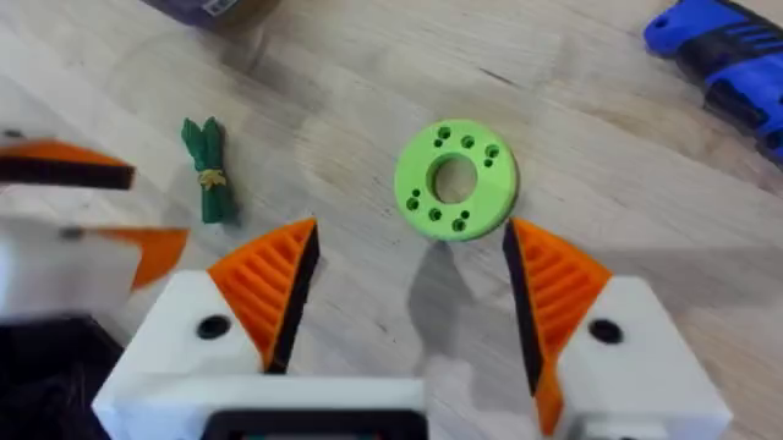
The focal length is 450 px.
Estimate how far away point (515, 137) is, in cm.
33.0
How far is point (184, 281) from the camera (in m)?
0.135
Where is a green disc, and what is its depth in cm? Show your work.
Location: (455, 138)
Opposite edges: (395, 180), (516, 180)
Size in the image = 516 - 395 = 121 px
Real size ≈ 8.8 cm
Distance = focal length * real size / size in the image = 450 * 8.8 / 121 = 32.7 cm
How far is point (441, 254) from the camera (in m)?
0.339
